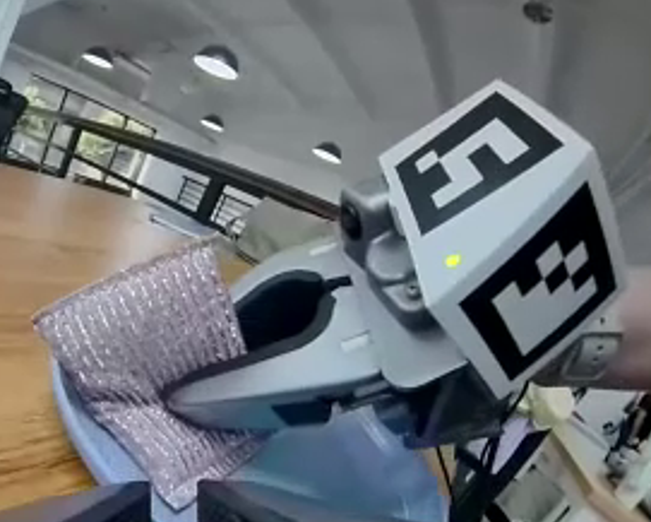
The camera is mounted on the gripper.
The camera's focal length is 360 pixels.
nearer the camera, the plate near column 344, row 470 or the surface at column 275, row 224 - The plate near column 344, row 470.
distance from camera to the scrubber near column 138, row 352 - 0.144 m.
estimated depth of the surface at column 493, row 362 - 0.121 m.
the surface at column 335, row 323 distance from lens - 0.155 m.
